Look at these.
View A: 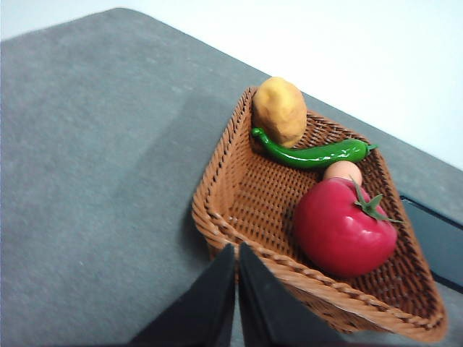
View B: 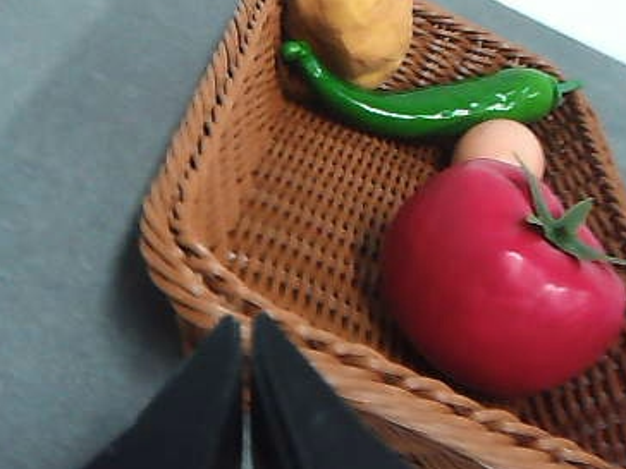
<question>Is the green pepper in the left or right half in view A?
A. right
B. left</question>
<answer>A. right</answer>
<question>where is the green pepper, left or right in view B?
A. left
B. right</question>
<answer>B. right</answer>
